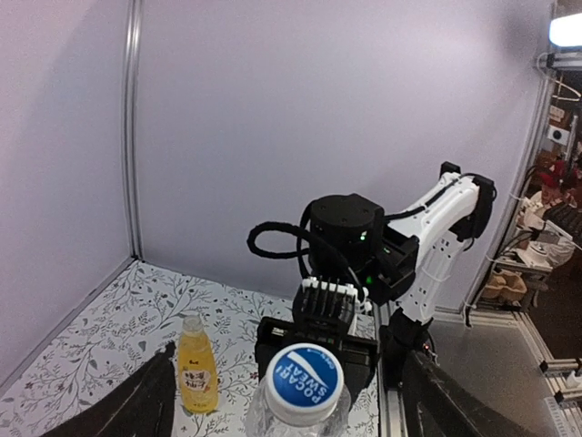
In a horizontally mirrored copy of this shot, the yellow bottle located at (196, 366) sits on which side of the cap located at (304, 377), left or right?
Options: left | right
right
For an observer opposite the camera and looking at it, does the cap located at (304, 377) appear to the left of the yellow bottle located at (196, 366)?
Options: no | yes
yes
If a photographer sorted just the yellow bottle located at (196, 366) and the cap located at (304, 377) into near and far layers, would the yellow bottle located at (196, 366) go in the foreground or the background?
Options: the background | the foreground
the background
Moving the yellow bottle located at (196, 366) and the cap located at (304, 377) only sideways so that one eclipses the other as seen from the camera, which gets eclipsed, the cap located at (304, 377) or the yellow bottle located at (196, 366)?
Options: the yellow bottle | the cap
the yellow bottle
